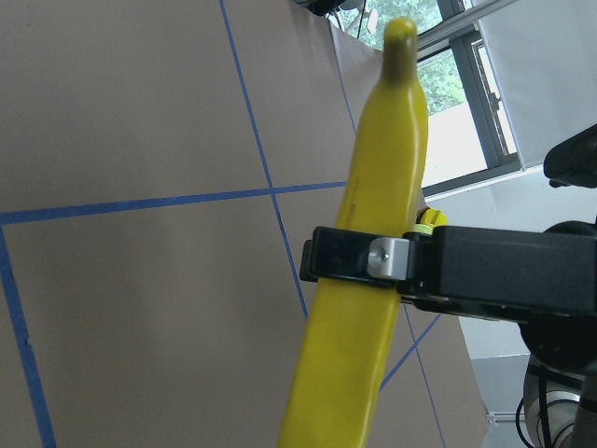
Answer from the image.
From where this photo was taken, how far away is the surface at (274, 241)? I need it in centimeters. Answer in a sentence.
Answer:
The estimated depth of the surface at (274, 241) from the camera is 65.2 cm.
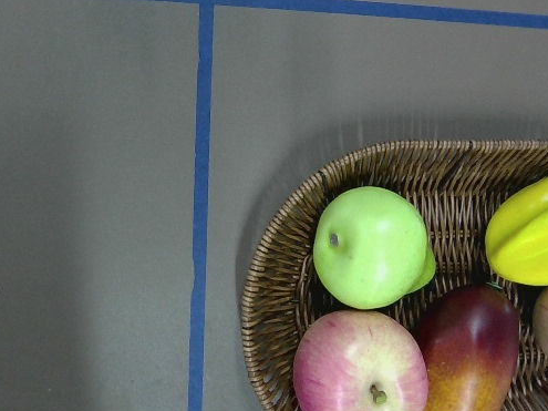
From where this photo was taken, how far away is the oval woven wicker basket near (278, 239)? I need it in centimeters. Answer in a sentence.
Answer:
The estimated depth of the oval woven wicker basket near (278, 239) from the camera is 33.3 cm.
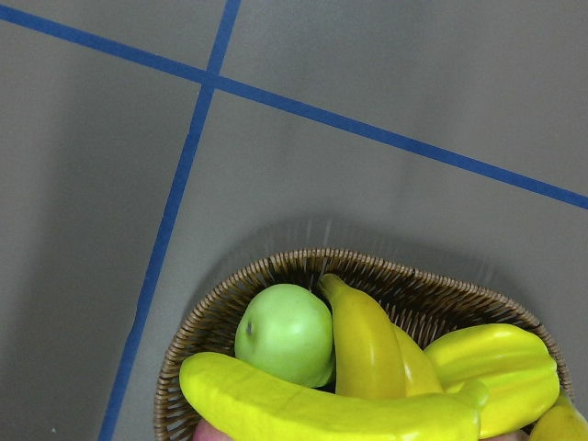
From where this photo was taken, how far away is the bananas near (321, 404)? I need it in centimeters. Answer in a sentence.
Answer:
The estimated depth of the bananas near (321, 404) from the camera is 22.2 cm.
